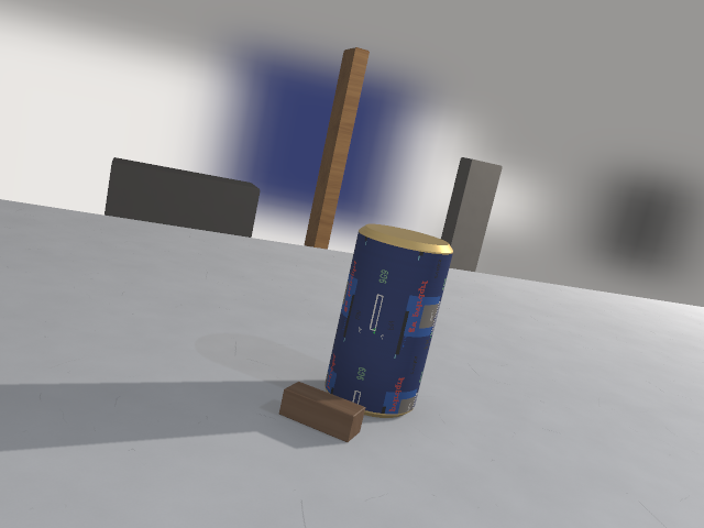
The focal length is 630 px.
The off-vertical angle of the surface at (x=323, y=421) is 0°.
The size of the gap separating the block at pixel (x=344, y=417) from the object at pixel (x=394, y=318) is 22 millimeters.
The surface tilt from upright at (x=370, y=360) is 0°.
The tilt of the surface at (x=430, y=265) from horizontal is 90°.
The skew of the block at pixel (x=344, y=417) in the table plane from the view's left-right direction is 24°.
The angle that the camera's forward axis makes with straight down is 79°.
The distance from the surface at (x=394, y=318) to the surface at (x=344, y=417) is 71 millimeters.
